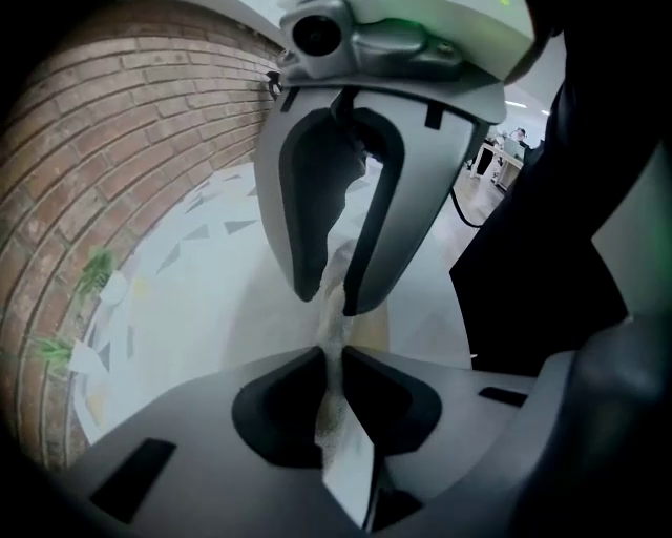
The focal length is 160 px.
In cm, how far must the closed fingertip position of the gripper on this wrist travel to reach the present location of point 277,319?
6.3

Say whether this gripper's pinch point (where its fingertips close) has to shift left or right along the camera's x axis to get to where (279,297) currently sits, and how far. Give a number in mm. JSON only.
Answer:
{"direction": "left", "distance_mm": 59}

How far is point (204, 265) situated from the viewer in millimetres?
180

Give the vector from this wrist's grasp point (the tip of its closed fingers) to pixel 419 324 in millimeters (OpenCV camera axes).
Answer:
(68, -6, 14)

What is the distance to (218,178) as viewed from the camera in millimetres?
402

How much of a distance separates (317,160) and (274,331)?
13.6 cm

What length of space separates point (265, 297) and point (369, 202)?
20.9 centimetres

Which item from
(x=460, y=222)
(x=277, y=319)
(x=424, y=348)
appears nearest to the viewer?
(x=424, y=348)

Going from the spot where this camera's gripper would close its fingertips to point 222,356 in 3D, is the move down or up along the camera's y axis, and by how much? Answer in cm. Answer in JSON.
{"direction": "down", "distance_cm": 2.4}

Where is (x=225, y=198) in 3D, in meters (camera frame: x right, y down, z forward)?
(-0.241, -0.163, 0.300)

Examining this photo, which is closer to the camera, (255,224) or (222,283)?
(222,283)

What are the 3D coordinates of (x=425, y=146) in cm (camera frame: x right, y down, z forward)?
(4.1, -5.4, 5.3)

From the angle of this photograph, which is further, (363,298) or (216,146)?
(216,146)

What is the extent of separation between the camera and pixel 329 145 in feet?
0.289

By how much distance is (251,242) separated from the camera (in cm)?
20.0

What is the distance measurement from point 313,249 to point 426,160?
0.244ft

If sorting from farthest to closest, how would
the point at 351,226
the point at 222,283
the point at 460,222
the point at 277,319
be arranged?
the point at 460,222
the point at 351,226
the point at 222,283
the point at 277,319

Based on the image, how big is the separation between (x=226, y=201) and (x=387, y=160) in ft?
1.160

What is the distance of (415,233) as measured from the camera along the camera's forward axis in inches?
2.62

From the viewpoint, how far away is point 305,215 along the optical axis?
8.8 cm

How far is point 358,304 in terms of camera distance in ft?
0.280

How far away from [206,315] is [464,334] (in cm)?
25.4

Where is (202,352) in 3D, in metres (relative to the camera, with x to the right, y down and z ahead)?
(-0.123, 0.078, 0.114)

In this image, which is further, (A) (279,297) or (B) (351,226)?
(B) (351,226)

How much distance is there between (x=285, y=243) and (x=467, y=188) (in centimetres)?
342.3

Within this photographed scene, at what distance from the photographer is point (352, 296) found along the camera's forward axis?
0.277 feet

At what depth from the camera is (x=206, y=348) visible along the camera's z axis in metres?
0.117
